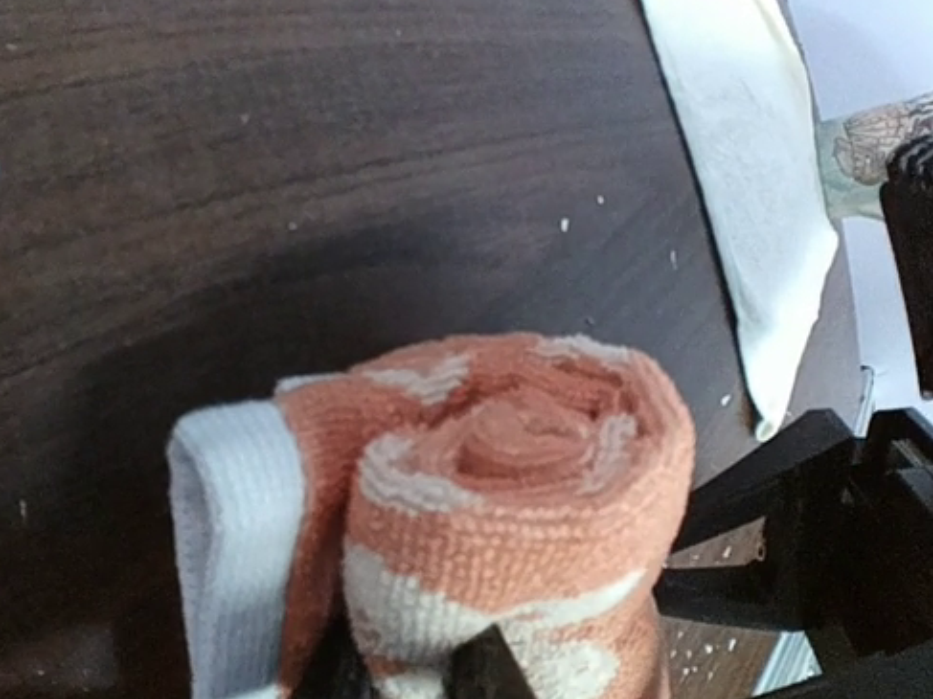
The planar move that aligns the end effector with the orange towel seen at column 500, row 479 is 1.0cm right and 3.9cm up.
